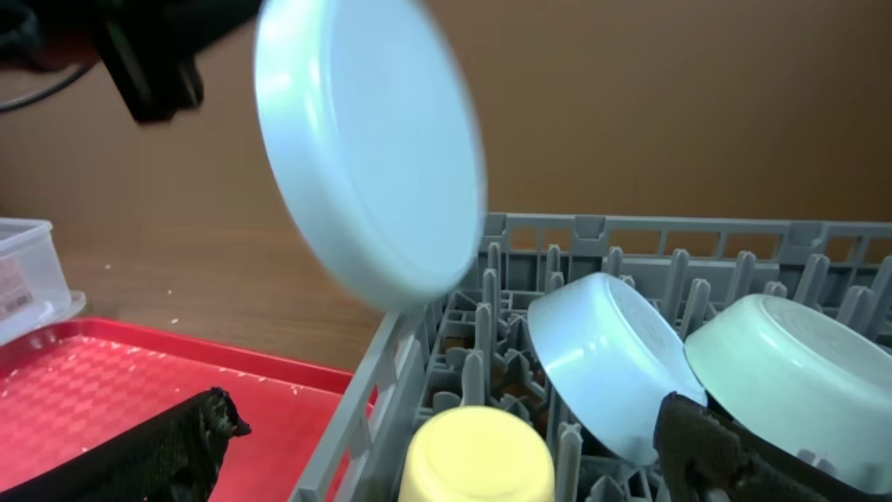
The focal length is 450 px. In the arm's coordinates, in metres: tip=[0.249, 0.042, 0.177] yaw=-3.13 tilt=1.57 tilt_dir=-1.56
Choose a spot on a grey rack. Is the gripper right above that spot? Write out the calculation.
Grey rack: pixel (450, 357)
Spot straight below the gripper: below the image
Gap right in the image ≈ 0.000 m
Gap up in the image ≈ 0.232 m
Image right, in the arm's axes = (cos(yaw), sin(yaw)) = (cos(-3.13), sin(-3.13)) = (-1.000, -0.012)
Image up, in the arm's axes = (-sin(yaw), cos(yaw)) = (0.012, -1.000)
Move = gap right × image right + gap up × image up = 0.000 × (-1.000, -0.012) + 0.232 × (0.012, -1.000) = (0.003, -0.232) m
New position = tip + move = (0.249, 0.042) + (0.003, -0.232) = (0.252, -0.190) m
Length of the move = √(0.003² + (-0.232)²) = 0.232 m
Lined up (within 0.02 m)? 0.232 ≥ 0.02, so no
